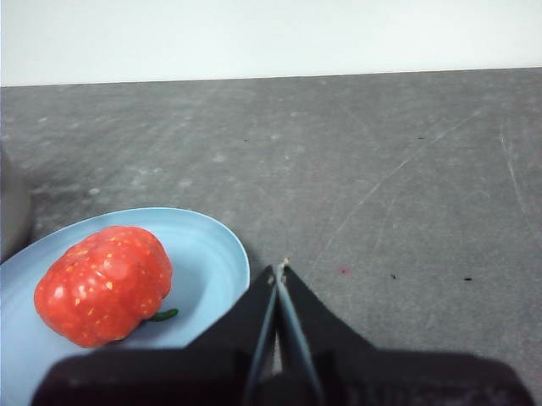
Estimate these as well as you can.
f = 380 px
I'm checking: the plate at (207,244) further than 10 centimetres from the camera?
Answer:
Yes.
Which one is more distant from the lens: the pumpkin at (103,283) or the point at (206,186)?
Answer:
The point at (206,186).
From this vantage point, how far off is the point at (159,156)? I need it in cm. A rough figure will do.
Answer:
About 49 centimetres.
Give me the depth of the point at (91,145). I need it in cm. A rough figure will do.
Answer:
About 53 centimetres.
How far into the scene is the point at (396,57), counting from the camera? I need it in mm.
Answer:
About 697 millimetres.
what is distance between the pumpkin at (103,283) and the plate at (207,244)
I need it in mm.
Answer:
About 107 millimetres.
